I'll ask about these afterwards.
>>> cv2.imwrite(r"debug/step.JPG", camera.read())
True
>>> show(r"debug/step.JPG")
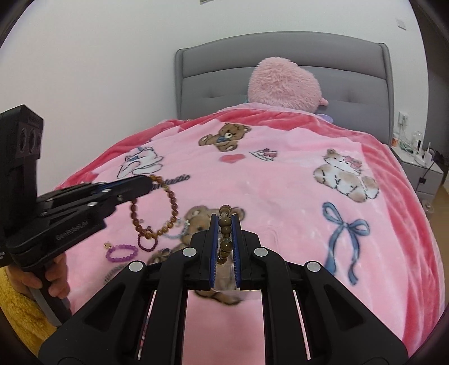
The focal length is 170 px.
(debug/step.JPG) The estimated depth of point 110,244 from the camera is 319 mm.
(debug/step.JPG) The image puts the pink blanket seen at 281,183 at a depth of 438 mm.
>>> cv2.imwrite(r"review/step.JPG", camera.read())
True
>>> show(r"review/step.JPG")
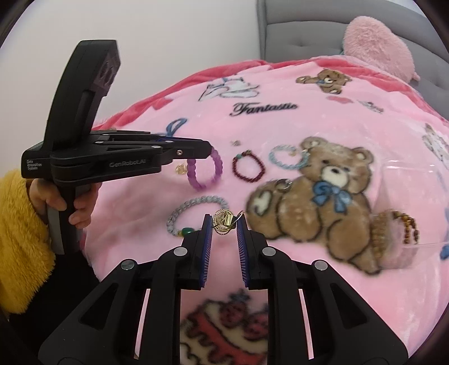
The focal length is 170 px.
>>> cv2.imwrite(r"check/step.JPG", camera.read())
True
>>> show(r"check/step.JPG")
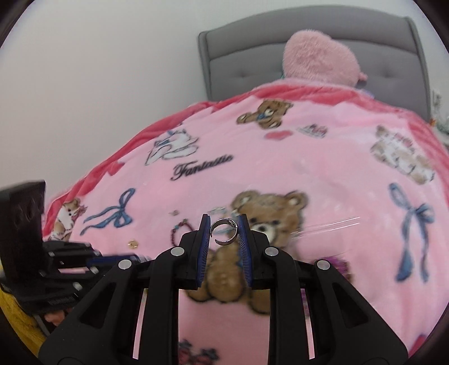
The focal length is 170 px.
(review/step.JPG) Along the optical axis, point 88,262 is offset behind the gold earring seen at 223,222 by 30 mm.
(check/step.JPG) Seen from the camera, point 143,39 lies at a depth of 740 mm.
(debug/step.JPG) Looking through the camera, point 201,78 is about 1124 mm away.
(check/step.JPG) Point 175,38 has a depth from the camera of 893 mm.
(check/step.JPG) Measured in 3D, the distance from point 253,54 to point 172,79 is 555 mm.
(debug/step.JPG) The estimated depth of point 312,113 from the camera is 787 mm.
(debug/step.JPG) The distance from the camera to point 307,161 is 503 mm.
